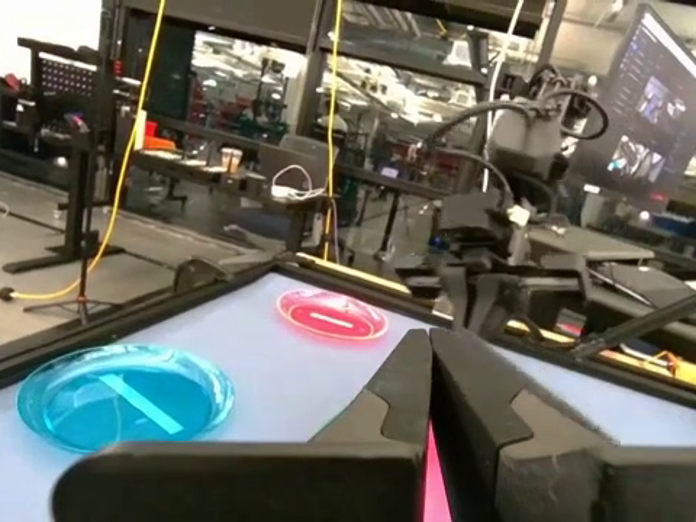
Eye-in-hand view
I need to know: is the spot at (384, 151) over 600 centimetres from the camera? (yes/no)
No
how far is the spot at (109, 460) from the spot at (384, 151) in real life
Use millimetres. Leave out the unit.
3619
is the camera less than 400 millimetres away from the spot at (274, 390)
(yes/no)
No
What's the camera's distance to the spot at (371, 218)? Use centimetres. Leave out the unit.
359.6
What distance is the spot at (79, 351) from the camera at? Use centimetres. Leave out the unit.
44.3
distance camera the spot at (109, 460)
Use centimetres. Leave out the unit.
3.6
